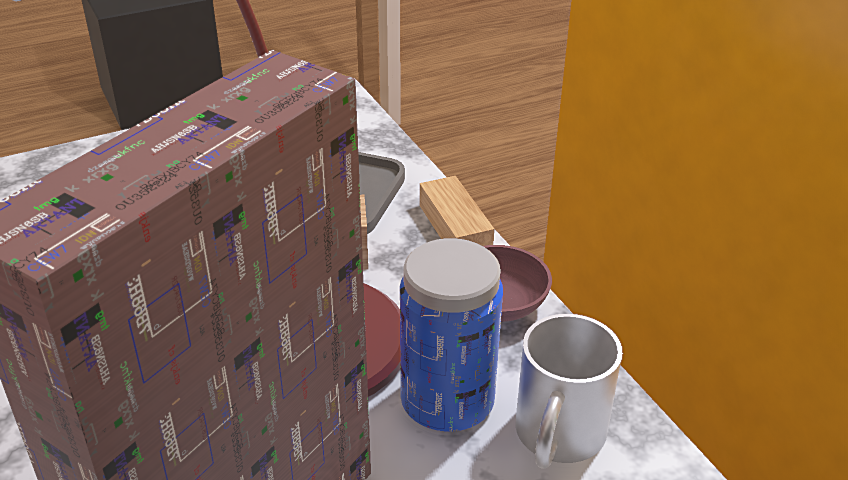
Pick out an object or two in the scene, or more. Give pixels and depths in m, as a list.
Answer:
- mug (566, 398): 0.655 m
- block (454, 211): 0.896 m

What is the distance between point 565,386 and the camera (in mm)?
649

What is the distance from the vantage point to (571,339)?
0.71 m

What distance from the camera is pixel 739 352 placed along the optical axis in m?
1.14

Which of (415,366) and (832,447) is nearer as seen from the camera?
(415,366)

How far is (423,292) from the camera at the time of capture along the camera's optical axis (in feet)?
2.10

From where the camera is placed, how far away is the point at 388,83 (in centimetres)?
263.4

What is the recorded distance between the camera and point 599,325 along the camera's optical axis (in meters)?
0.69

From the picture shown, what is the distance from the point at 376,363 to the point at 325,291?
21.7cm

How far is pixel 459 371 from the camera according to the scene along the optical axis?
2.209ft

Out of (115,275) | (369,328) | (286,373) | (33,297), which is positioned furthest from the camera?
(369,328)

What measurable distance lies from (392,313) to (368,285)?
42mm

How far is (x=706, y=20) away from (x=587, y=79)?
25.4cm

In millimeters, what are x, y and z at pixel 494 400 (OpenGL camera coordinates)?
(54, -123, -733)

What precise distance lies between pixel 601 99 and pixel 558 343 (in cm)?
61.8

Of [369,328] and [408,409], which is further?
[369,328]

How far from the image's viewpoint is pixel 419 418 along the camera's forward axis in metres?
0.71

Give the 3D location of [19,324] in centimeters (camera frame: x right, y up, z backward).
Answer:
(-16.6, -3.5, -39.3)
